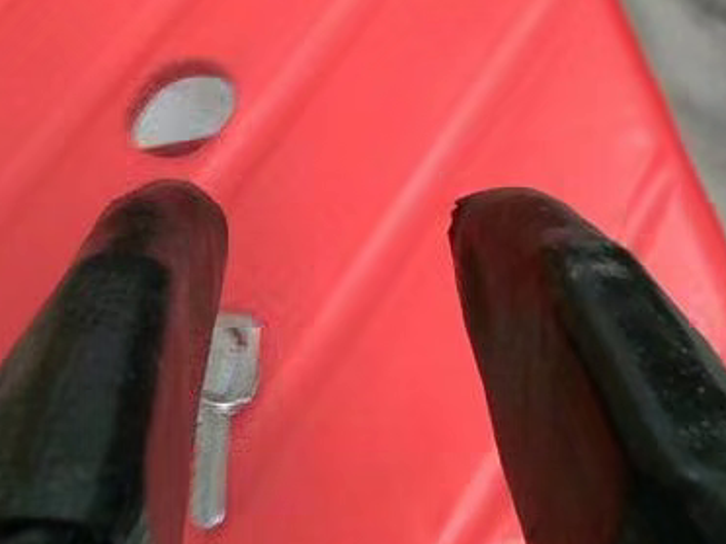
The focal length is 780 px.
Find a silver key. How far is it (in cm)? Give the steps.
Position in the image: (229, 385)
Edge pixels: (206, 526), (241, 314)
Size in the image = sqrt((241 - 206)^2 + (526 - 314)^2) = 215 px
True size ≈ 5.0 cm
Depth = focal length * true size / size in the image = 780 * 5.0 / 215 = 18.1 cm
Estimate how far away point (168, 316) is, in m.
0.067
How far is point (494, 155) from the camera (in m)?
0.212
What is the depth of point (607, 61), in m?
0.220
